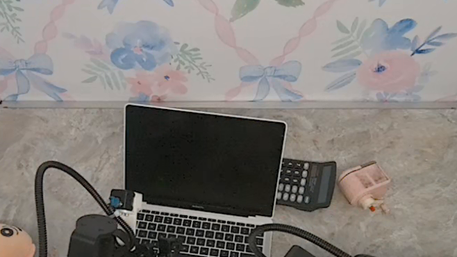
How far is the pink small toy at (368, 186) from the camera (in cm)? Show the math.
True span ≈ 11.0 cm
Edge pixels: (350, 168), (387, 205)
Apparent span = sqrt((387 - 350)^2 + (205 - 168)^2) = 52 px
Focal length ≈ 520 px
Distance = focal length * true span / apparent span = 520 * 11.0 / 52 = 110.0 cm
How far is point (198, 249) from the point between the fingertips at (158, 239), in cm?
11.1
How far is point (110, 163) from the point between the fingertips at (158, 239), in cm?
28.4
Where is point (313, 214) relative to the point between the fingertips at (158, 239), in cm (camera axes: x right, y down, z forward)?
30.0, -2.9, 14.5
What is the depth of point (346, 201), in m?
1.045
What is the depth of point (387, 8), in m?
1.064
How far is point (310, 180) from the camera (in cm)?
106.1
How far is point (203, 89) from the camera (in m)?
1.222
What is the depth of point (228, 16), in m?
1.083
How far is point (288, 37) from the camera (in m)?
1.126
